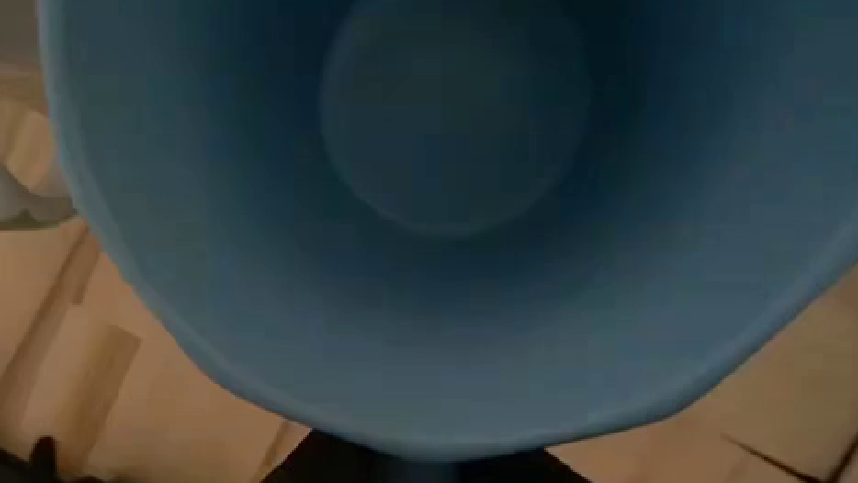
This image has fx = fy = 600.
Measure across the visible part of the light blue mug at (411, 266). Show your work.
Physical size: about 7.7 cm
Edge pixels: (122, 266), (847, 266)
Size in the image = 847 - 122 = 725 px
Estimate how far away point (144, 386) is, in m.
0.343
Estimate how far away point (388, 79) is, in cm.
12.5
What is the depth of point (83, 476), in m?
0.353
